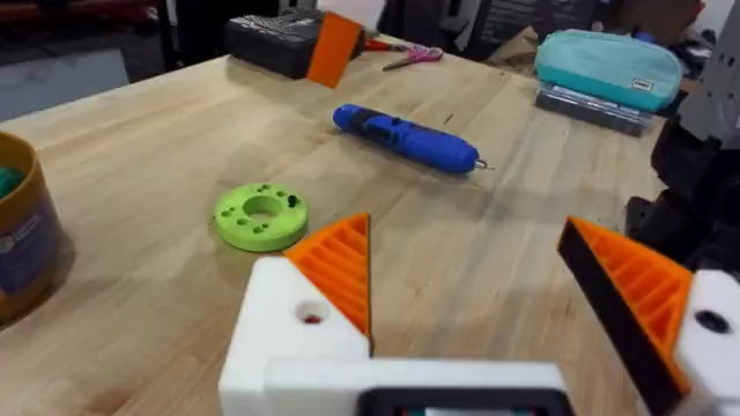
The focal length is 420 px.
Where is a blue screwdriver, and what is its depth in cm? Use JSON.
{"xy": [405, 138], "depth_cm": 54.0}
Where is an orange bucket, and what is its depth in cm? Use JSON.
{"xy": [23, 236], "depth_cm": 28.0}
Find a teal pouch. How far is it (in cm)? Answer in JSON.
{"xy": [601, 69], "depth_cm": 74.0}
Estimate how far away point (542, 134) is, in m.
0.682
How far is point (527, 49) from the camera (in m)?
1.311
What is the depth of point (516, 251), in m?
0.440
